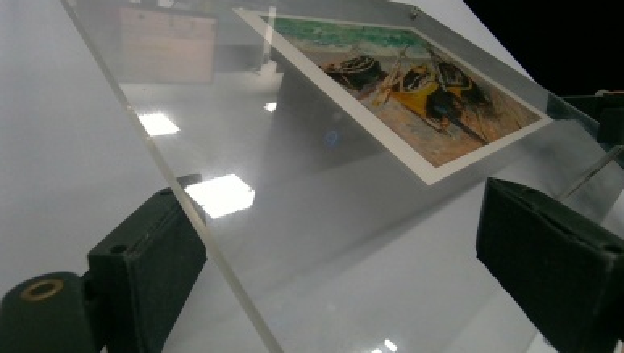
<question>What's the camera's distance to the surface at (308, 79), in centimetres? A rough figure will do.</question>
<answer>15 centimetres</answer>
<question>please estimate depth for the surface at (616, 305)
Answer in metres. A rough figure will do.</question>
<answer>0.06 metres</answer>
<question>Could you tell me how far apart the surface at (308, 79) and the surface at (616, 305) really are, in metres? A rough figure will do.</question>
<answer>0.12 metres</answer>
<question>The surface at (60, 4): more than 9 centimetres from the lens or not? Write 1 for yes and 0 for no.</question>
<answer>1</answer>
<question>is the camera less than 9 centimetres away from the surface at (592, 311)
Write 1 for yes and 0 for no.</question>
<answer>1</answer>
